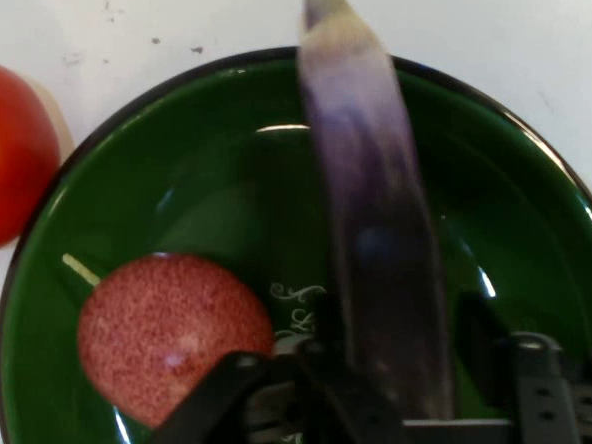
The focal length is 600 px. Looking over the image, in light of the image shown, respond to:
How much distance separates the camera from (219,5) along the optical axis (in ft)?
0.794

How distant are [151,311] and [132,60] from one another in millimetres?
113

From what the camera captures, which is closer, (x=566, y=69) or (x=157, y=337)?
(x=157, y=337)

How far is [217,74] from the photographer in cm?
21.0

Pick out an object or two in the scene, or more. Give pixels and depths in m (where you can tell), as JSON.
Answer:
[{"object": "red tomato-like fruit", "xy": [2, 155], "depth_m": 0.199}, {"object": "green plate", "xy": [216, 179], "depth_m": 0.239}, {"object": "long purple eggplant", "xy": [377, 240]}]

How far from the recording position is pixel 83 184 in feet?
0.713

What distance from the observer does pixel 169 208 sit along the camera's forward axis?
0.240 metres

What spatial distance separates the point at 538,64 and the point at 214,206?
5.29 inches

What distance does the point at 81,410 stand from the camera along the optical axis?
9.43 inches

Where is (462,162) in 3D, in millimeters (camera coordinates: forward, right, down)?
(218, 59, -21)

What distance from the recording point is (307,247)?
0.236 meters

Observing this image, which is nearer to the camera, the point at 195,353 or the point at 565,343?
the point at 195,353

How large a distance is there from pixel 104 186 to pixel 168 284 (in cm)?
5.5

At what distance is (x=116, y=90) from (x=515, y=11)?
159 mm

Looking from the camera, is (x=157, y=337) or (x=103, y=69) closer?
(x=157, y=337)

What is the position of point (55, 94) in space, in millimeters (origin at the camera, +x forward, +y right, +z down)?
(249, -99, -53)

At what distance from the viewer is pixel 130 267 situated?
20.1cm

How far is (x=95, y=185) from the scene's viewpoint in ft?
0.725
